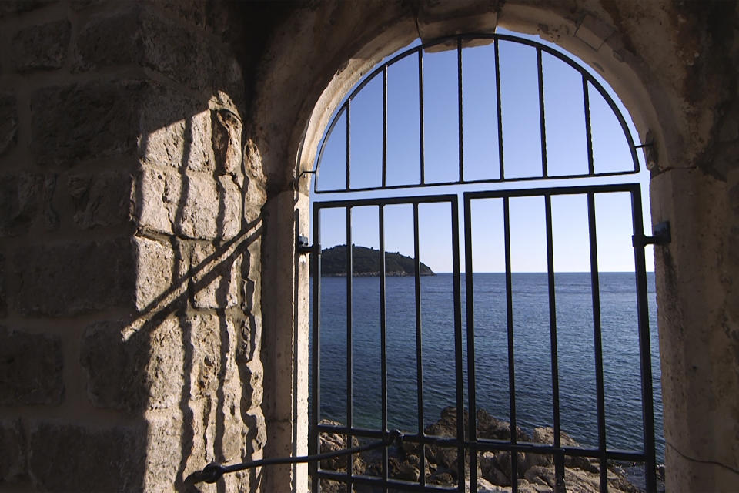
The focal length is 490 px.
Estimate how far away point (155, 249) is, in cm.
137.0
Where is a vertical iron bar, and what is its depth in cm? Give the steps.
Pixel: (418, 343)
Endpoints: (416, 202), (423, 484)
Size in pixels = √((423 - 416)² + (484 - 202)²) = 282 px
Real size ≈ 108.1 cm
Depth = focal length × real size / size in pixels = 490 × 108.1 / 282 = 187.8 cm
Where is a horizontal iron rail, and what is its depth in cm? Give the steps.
Pixel: (491, 445)
Endpoints: (318, 429), (643, 457)
Size in pixels = √((643 - 318)² + (457 - 429)²) = 326 px
Real size ≈ 119.6 cm
Depth = focal length × real size / size in pixels = 490 × 119.6 / 326 = 179.8 cm
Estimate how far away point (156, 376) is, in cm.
133.2
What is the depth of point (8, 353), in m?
1.353
